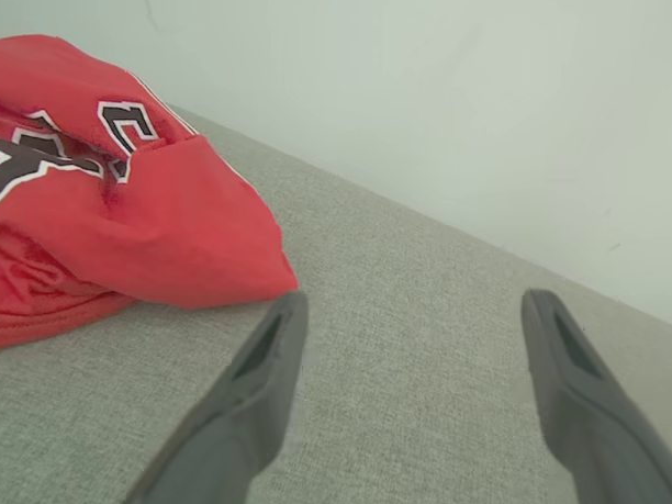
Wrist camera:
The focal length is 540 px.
| the spot at [507, 383] z distance from camera | 29.9 cm. |
| the spot at [497, 283] z distance from camera | 40.4 cm. |
| the spot at [553, 343] z distance from camera | 8.7 cm. |
| the spot at [493, 354] z distance from camera | 32.0 cm. |
